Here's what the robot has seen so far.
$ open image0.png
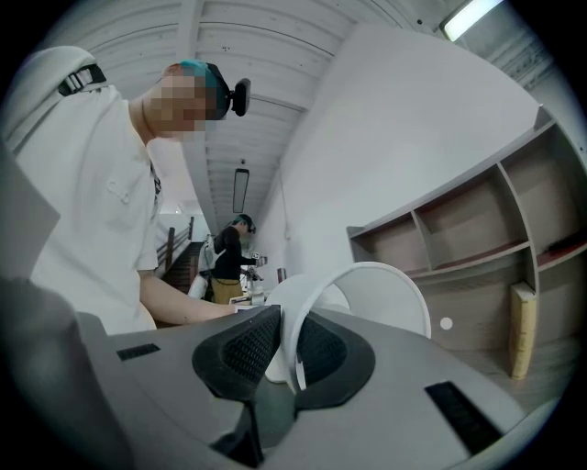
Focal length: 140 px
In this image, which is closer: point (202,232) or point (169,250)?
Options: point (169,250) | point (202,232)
point (169,250)
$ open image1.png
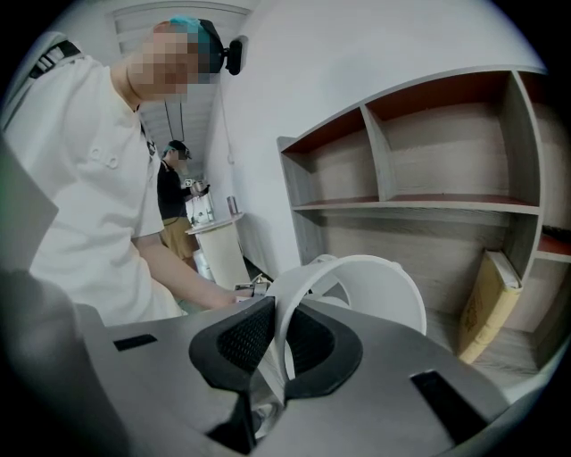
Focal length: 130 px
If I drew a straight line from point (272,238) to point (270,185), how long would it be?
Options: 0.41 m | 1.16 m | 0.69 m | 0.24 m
0.41 m
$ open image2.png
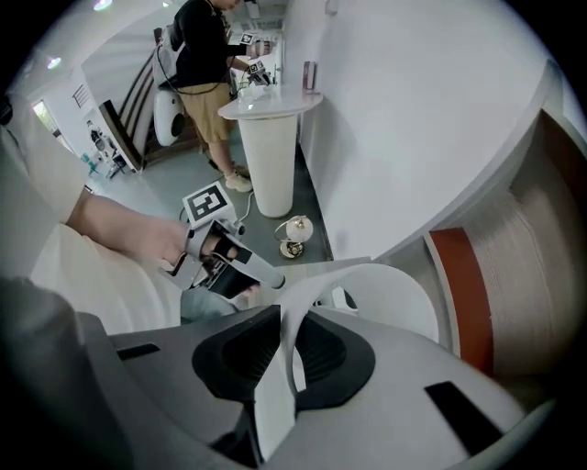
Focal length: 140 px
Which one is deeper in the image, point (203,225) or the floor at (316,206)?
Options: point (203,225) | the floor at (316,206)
the floor at (316,206)
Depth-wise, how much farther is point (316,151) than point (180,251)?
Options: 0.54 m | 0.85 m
0.85 m
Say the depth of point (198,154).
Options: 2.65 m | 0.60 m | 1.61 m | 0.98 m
1.61 m
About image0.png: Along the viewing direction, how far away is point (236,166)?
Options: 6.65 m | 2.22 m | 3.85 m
2.22 m
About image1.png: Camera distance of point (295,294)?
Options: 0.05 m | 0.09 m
0.09 m
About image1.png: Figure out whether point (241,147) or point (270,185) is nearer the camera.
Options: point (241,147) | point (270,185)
point (270,185)
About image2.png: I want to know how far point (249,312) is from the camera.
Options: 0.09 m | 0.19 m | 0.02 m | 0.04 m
0.09 m
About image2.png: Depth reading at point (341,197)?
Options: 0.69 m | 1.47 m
0.69 m
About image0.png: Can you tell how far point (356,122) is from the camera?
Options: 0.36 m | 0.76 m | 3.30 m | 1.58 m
0.76 m
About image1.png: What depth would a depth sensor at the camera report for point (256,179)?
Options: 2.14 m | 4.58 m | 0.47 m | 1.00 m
1.00 m
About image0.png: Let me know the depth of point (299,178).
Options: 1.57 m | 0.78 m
1.57 m
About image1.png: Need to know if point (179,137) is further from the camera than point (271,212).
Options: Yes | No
Yes
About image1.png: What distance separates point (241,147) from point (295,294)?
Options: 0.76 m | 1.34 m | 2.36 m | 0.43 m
1.34 m
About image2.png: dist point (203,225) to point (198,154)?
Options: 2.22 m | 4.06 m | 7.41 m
2.22 m
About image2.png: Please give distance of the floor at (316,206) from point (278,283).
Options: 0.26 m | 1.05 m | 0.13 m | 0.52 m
1.05 m
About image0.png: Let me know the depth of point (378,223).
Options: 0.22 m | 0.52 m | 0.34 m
0.52 m
